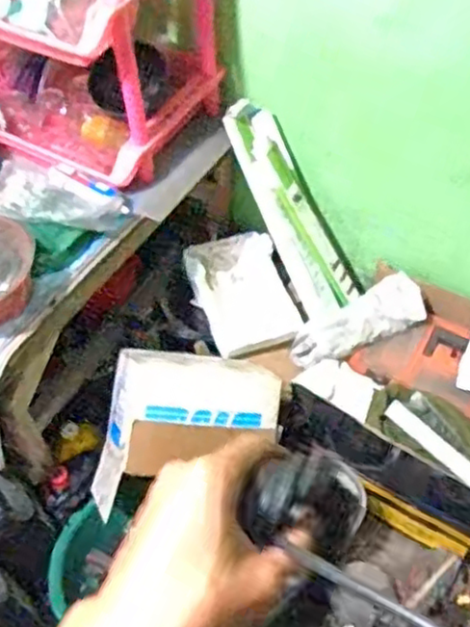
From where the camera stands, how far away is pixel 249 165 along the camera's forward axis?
131.7 cm

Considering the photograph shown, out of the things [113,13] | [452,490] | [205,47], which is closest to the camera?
[113,13]

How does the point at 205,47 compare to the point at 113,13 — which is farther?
the point at 205,47

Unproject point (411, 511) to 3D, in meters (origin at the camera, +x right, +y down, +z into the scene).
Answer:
(0.349, 0.392, 1.400)

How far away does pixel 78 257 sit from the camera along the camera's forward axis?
116.5 cm

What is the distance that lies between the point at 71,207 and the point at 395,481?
2.657 ft

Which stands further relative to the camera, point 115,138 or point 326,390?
point 326,390

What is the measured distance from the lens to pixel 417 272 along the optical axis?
1436mm

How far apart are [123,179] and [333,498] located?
73.2cm

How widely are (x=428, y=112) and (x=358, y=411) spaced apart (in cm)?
57.1

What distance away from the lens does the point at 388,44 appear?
1202 millimetres

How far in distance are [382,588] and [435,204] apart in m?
0.757

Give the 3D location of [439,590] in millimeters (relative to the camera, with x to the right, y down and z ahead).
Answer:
(391, 530, 1360)

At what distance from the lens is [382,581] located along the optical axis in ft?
4.575

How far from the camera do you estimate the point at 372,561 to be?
1.406 metres

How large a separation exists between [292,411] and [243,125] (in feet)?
1.824

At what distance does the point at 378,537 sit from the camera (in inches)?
55.58

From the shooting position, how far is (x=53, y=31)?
3.574ft

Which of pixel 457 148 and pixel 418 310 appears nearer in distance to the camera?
pixel 457 148

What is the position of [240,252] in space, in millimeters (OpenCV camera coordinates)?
(11, -134, 1527)

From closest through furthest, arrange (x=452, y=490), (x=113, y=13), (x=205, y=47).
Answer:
(x=113, y=13) < (x=205, y=47) < (x=452, y=490)

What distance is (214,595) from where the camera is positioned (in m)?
0.326

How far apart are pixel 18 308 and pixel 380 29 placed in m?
0.768
